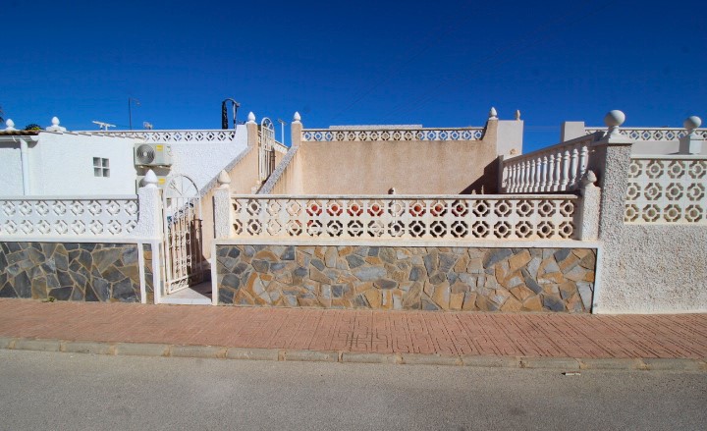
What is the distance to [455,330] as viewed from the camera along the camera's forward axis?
171 inches

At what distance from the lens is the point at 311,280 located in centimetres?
507

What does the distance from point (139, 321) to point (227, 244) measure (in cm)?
152

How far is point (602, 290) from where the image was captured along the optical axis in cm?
482

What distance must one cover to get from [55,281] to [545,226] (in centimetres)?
771

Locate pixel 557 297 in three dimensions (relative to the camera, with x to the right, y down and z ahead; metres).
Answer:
(2.92, 1.18, 4.86)

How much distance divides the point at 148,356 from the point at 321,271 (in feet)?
7.67

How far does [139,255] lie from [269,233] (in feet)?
6.88

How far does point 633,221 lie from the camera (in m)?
4.81

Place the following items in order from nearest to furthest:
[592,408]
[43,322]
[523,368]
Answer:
1. [592,408]
2. [523,368]
3. [43,322]

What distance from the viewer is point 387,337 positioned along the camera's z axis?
4.16 meters

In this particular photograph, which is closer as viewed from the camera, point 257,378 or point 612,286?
point 257,378

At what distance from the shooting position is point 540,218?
4.88 m

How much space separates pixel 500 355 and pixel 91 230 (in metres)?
6.16

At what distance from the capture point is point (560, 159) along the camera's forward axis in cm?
559

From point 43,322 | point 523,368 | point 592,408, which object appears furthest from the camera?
point 43,322

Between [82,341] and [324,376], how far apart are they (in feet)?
9.85

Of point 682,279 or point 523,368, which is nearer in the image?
point 523,368

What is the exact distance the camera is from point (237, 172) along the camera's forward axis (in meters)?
8.34

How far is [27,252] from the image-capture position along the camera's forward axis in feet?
18.1

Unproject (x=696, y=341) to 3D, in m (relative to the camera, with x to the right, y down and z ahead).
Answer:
(4.08, 1.49, 4.03)

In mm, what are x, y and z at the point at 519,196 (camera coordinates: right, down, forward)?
(2365, -265, 4816)
